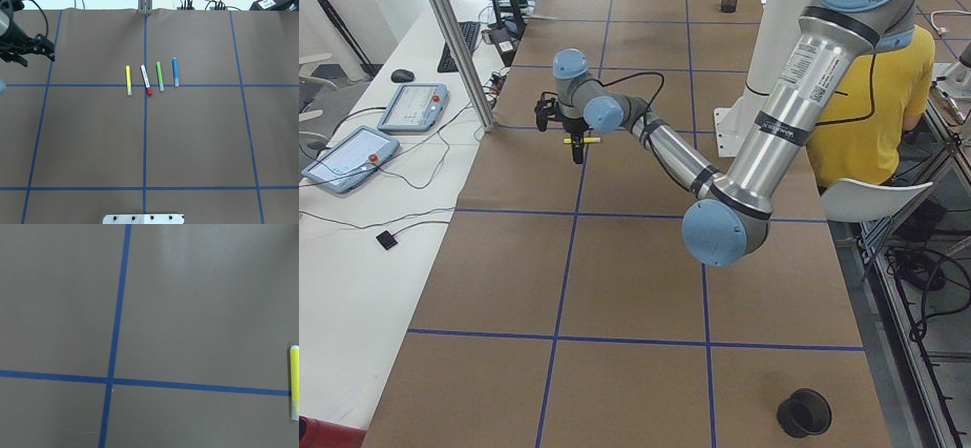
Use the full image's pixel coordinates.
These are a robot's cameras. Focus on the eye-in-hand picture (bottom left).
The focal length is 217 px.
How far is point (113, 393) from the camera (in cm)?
35.4
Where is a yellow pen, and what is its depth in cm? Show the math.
Pixel: (294, 382)
Edges: (294, 345), (294, 420)
Apparent span = 420 - 345 = 75 px
Physical span ~ 13.9 cm
Depth = focal length * physical span / apparent span = 217 * 13.9 / 75 = 40.2 cm
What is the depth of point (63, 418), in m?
0.339
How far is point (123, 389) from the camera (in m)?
0.356
